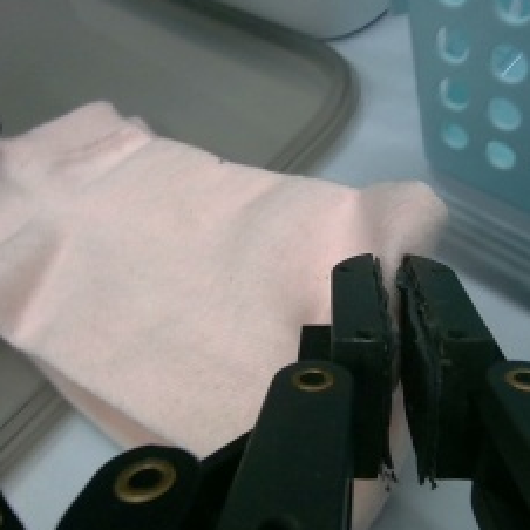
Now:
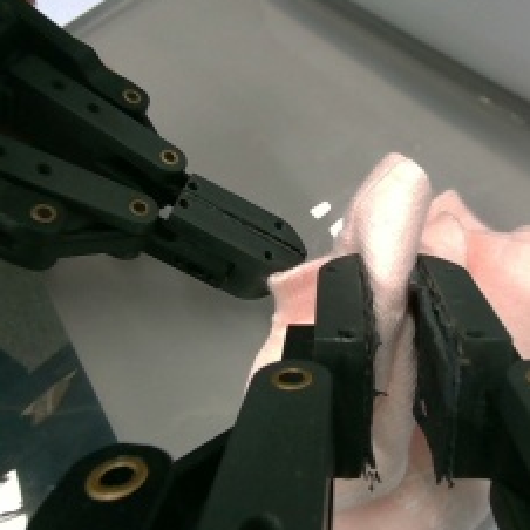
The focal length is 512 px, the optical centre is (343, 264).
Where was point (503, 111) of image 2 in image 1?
[234, 28]
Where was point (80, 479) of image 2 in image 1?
on the gripper
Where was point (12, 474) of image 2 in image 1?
out of view
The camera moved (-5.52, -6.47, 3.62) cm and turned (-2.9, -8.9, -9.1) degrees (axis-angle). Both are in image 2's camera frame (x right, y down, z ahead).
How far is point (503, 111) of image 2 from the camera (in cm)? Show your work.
Match in image 1: (234, 28)
Lens distortion: small
Without the rotation = (234, 28) rotated by (2.9, 8.9, 9.1) degrees = (354, -8)
Disparity in x = 354 − 503 = -149 px
Pixels from centre = 354 − 343 = 11 px
Depth = (focal length × move right − pixels from centre × move ahead) ÷ disparity = (512 × (-5.52) − 11 × 3.62) ÷ (-149) = (-2826.24 − 39.82) ÷ (-149) = -2866.06 ÷ (-149) = 19.2 cm
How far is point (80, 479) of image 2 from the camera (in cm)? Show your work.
Match in image 1: it moves with the camera, so can't triangulate
Depth by eye ≈ 5.4 cm
